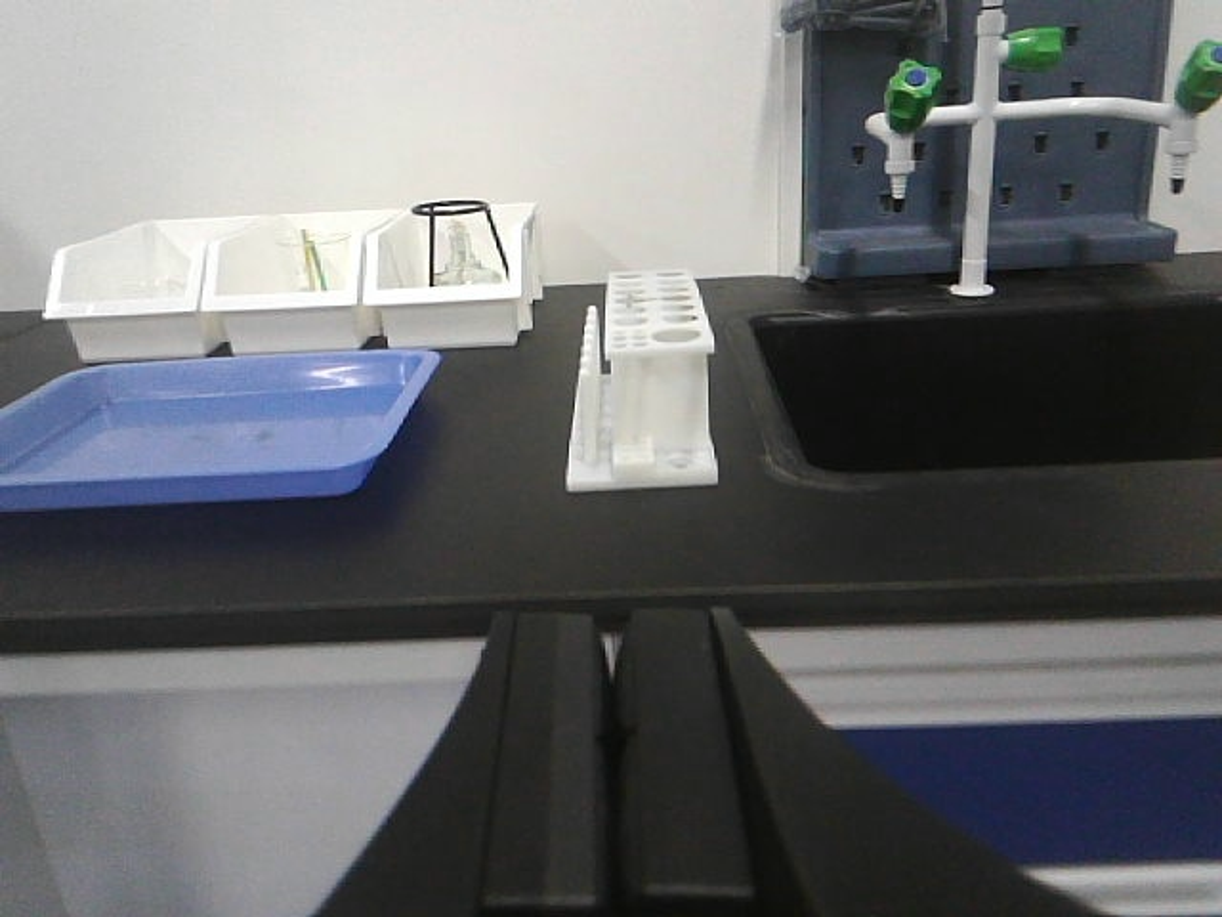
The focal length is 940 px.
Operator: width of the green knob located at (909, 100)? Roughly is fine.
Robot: 4 cm or so.
